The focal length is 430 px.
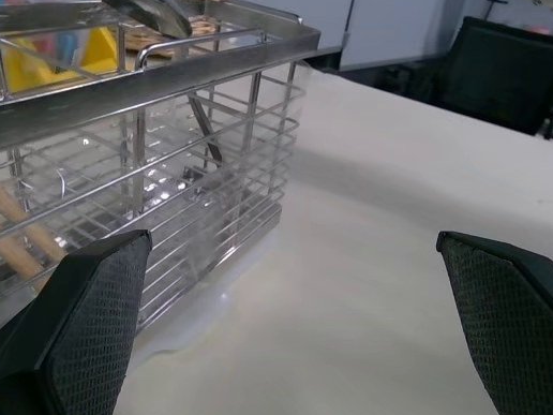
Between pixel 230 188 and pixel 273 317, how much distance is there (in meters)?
0.078

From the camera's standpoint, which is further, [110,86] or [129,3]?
[129,3]

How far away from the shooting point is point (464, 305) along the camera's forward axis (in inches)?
3.62

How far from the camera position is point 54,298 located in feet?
0.210

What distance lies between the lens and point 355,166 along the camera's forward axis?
429 mm

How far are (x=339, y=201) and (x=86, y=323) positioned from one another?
312 millimetres

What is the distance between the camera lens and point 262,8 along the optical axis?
0.244 meters

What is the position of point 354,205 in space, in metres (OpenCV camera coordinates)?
(0.065, -0.001, 0.363)

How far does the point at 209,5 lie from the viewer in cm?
25.3

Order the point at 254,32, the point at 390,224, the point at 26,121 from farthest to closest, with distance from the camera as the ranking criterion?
the point at 390,224 > the point at 254,32 > the point at 26,121

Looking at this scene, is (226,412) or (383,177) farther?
(383,177)

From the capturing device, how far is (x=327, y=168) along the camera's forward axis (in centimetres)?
41.4

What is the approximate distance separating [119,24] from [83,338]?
0.184 metres

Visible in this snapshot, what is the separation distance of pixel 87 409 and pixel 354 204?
0.316m

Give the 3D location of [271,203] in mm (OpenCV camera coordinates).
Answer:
(-4, -3, 289)

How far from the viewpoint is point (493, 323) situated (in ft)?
0.265

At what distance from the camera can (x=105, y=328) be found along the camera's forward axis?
0.072m

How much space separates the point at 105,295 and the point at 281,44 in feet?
0.539

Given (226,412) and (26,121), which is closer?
(26,121)

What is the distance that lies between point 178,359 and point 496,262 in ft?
0.548

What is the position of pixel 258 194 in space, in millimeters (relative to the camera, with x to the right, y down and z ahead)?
(-12, -8, 277)

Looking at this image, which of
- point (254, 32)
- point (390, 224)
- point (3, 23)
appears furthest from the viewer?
point (390, 224)

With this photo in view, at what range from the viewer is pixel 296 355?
0.221 m
